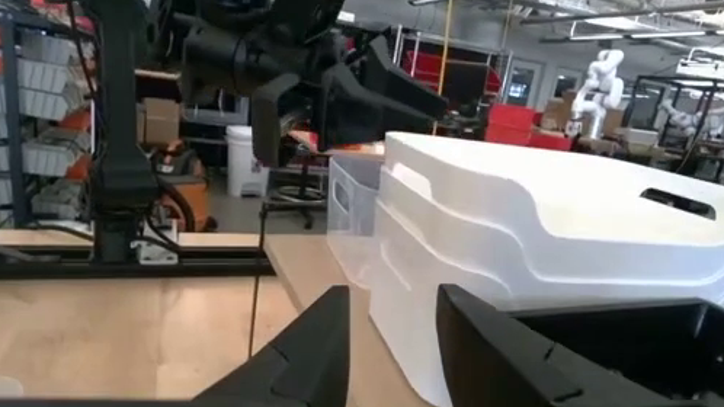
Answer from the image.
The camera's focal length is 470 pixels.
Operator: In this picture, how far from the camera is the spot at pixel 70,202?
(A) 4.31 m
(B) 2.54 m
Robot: (B) 2.54 m
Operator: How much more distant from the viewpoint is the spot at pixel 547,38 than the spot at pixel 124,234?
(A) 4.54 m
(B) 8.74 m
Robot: (A) 4.54 m
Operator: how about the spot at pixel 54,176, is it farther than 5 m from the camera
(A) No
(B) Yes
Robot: (A) No
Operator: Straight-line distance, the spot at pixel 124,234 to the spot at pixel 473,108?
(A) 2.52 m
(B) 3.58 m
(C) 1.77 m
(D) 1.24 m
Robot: (B) 3.58 m
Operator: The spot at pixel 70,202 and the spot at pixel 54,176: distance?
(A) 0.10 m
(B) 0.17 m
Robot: (B) 0.17 m
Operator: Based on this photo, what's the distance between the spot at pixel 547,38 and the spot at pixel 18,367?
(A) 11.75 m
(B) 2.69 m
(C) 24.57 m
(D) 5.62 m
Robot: (D) 5.62 m
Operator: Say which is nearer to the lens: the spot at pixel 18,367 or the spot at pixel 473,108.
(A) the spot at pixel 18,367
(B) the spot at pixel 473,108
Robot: (A) the spot at pixel 18,367
